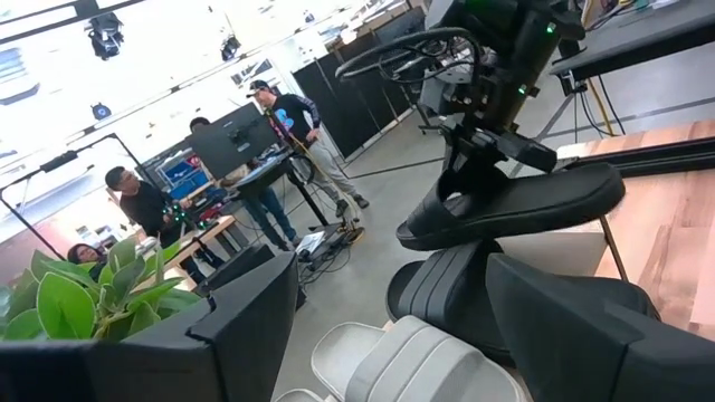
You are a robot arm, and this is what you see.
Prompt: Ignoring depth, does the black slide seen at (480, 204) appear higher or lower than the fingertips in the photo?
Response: Higher.

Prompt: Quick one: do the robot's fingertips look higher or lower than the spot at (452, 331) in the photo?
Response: Higher.

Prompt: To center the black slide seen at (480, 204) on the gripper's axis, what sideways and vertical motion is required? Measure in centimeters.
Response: 11.6 cm to the right, then 7.6 cm down.

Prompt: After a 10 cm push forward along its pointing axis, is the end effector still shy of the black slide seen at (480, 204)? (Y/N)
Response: Y.

